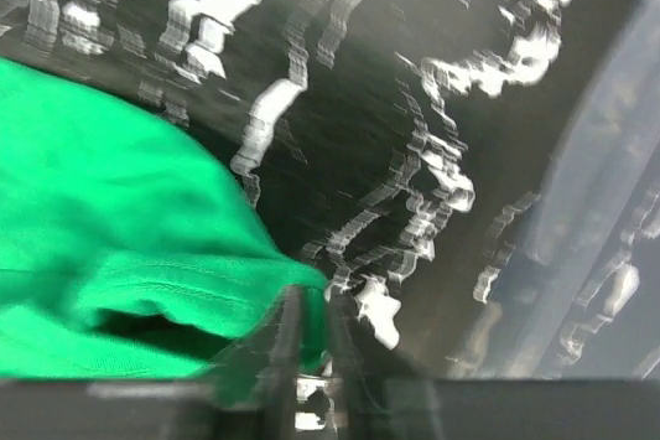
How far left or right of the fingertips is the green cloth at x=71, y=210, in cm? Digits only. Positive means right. -11.2
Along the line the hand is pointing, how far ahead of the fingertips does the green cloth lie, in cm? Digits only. 7.0
